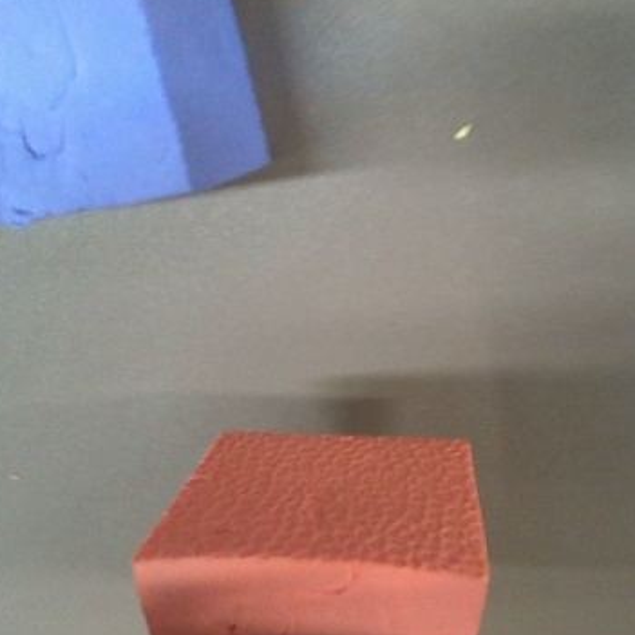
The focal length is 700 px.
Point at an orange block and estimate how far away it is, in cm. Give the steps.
Location: (313, 568)
Endpoints: (151, 629), (476, 629)
Span in pixels = 476 - 151 = 325 px
Physical span ≈ 5.7 cm
Distance from the camera = focal length · physical span / span in pixels = 700 · 5.7 / 325 = 12.3 cm
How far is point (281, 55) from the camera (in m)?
0.172
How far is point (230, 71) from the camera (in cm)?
15.7
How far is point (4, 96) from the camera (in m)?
0.127
